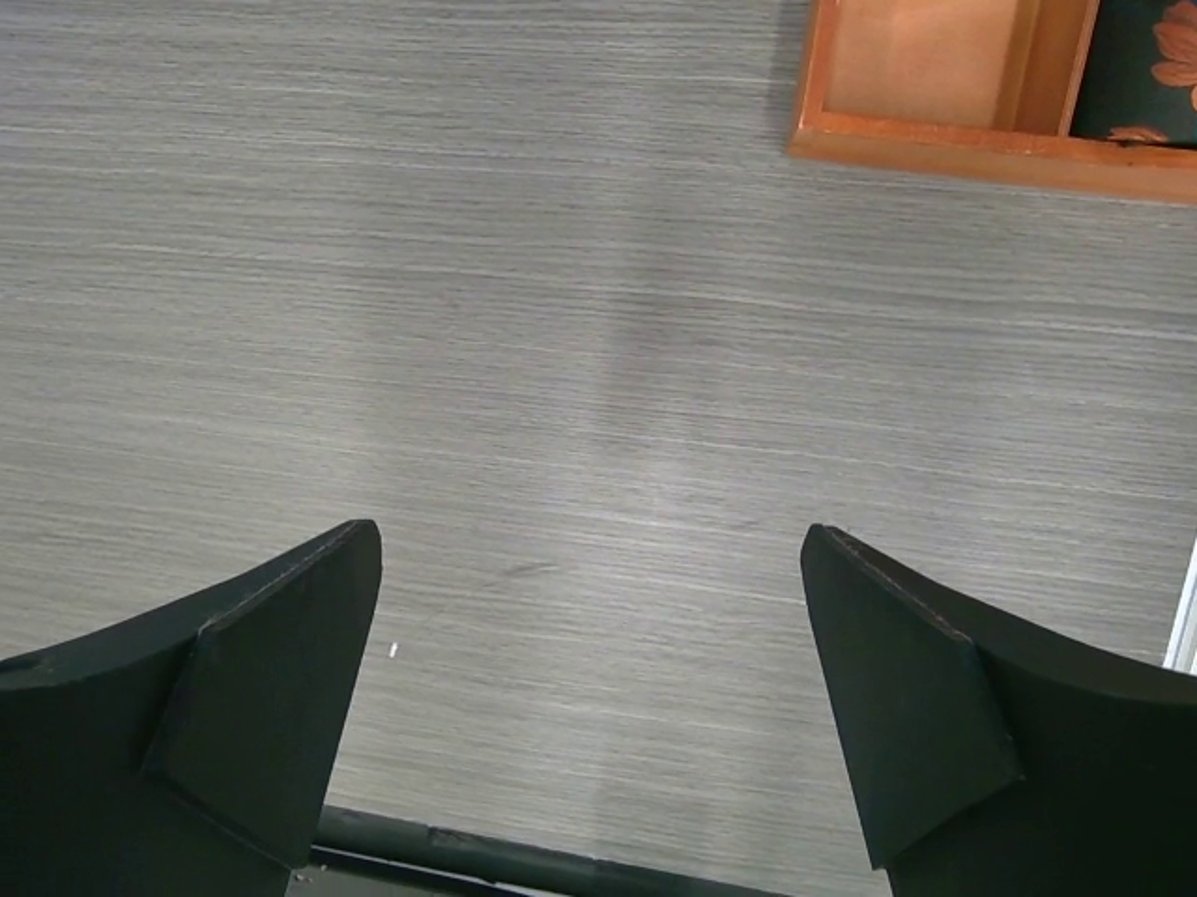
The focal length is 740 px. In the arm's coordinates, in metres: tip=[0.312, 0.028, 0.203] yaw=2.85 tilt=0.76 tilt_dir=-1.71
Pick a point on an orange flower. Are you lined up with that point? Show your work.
Orange flower: at (1136, 131)
Going straight down, the gripper lands at: (655, 438)
Offset right in the image ≈ 0.159 m
Offset up in the image ≈ 0.110 m
Image right, in the arm's axes = (cos(yaw), sin(yaw)) = (cos(2.85), sin(2.85)) = (-0.958, 0.287)
Image up, in the arm's axes = (-sin(yaw), cos(yaw)) = (-0.287, -0.958)
Move = offset right × image right + offset up × image up = 0.159 × (-0.958, 0.287) + 0.110 × (-0.287, -0.958) = (-0.184, -0.060) m
Goal = tip + move = (0.312, 0.028) + (-0.184, -0.060) = (0.128, -0.032) m
Length of the move = √((-0.184)² + (-0.060)²) = 0.194 m
Lined up (within 0.02 m)? 0.194 ≥ 0.02, so no
